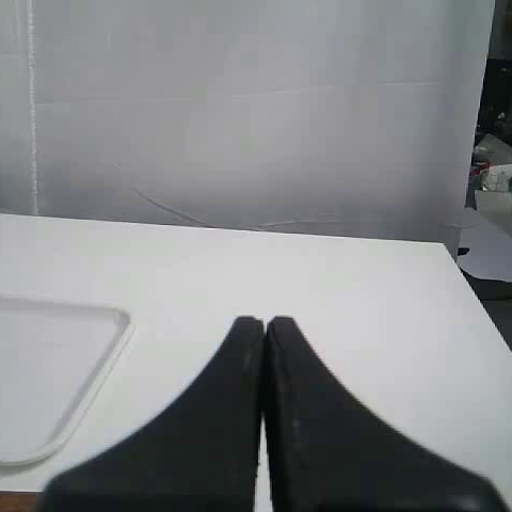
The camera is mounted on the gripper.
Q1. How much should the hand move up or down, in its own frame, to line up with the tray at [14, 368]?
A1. 18.2 cm down

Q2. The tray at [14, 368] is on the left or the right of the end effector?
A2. Left

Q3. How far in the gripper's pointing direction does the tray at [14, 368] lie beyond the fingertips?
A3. 27.3 cm

